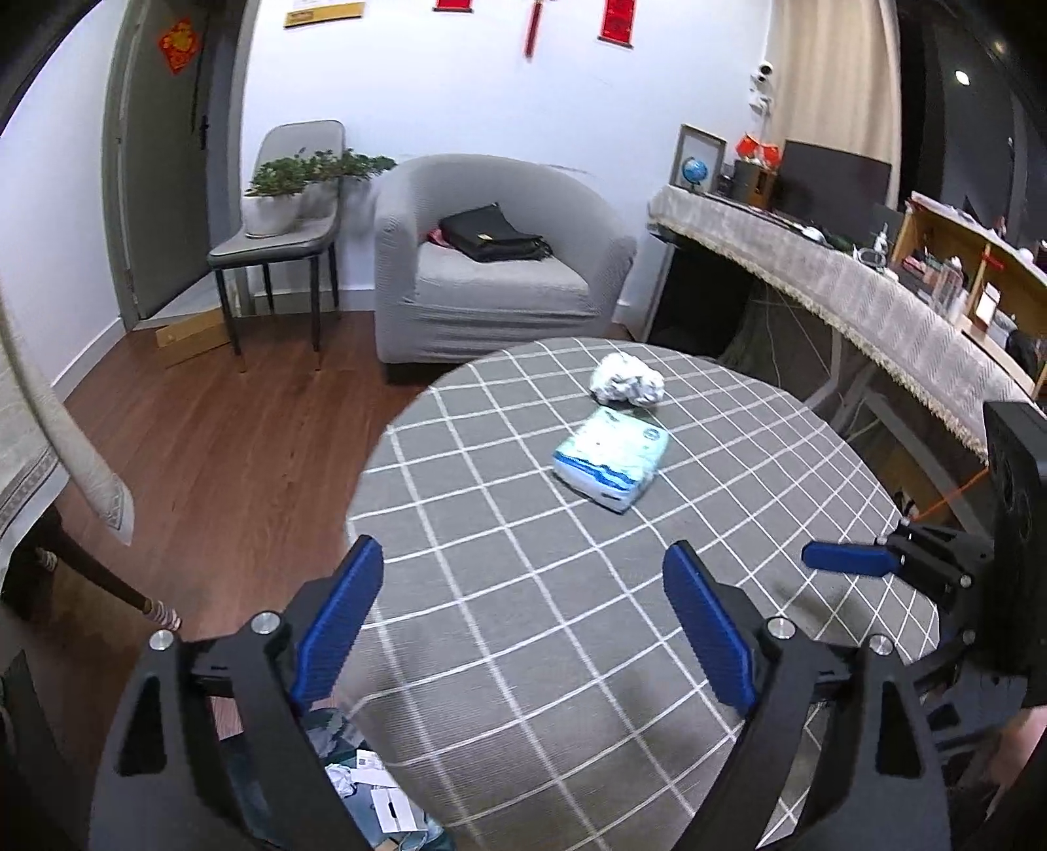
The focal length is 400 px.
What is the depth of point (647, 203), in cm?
146.8
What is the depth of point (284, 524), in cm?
75.2
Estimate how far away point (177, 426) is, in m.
0.893
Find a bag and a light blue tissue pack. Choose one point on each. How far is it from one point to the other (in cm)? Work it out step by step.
Bag: at (481, 234), depth ≈ 114.5 cm
Light blue tissue pack: at (608, 459), depth ≈ 24.8 cm
Difference in the image plane ≈ 66.0 cm
Depth difference = 114.5 - 24.8 = 89.7 cm
Total distance = √(difference in the image plane² + depth difference²) = √(66.0² + 89.7²) = 111.4 cm
